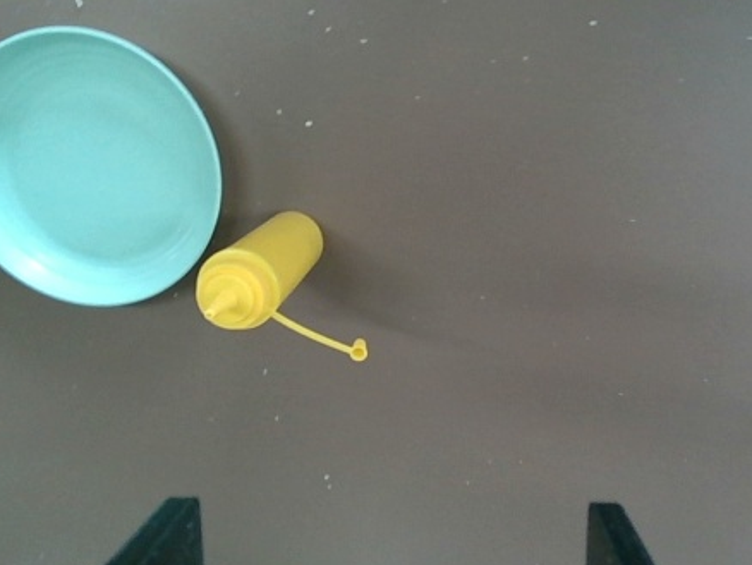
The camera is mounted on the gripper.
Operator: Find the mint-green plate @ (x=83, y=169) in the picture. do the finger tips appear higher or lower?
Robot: Lower
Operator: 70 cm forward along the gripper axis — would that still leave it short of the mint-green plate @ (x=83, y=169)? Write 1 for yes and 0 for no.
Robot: 0
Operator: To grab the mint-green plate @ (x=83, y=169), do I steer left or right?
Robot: Left
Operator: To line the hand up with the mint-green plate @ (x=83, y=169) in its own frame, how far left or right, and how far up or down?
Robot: Left 25.4 cm and up 10.1 cm
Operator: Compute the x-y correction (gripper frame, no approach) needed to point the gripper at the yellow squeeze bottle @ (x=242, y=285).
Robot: Left 9.7 cm and up 3.1 cm
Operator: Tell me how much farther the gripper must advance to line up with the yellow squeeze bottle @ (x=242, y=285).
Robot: 20.4 cm
